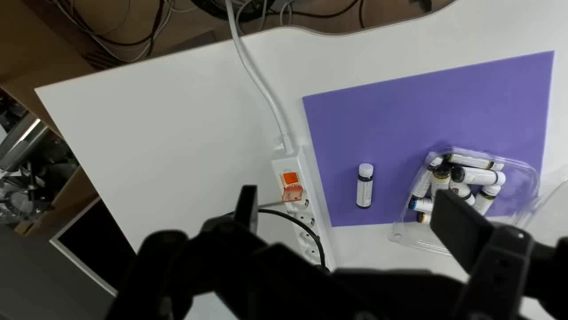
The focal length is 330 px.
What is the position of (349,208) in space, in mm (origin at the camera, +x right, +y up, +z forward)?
(114, -84, 585)

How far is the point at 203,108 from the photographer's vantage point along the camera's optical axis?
0.540 metres

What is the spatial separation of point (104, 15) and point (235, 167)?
4.313 feet

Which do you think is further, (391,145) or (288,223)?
(288,223)

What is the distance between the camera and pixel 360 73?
464 millimetres

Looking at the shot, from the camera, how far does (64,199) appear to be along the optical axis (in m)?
1.354

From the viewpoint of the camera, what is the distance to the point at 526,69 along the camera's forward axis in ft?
1.386

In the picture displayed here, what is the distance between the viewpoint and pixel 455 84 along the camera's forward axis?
0.447 meters

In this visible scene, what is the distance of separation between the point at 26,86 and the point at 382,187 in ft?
3.890

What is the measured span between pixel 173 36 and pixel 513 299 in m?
1.600

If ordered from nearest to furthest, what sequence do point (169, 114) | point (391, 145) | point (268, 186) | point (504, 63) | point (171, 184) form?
point (504, 63) < point (391, 145) < point (169, 114) < point (268, 186) < point (171, 184)

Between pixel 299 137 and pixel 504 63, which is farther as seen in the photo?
pixel 299 137

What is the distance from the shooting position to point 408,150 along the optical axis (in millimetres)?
509

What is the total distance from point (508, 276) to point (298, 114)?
1.449 feet

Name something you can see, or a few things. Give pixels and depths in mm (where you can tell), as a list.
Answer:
- purple placemat (413,125): 487 mm
- dark-ended bottle (480,176): 469 mm
- clear bowl (415,236)
- lone bottle (364,186): 527 mm

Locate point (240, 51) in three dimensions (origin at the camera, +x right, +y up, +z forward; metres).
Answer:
(-0.066, 0.161, 0.475)

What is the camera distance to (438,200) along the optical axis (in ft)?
0.512

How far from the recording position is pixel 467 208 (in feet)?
0.437
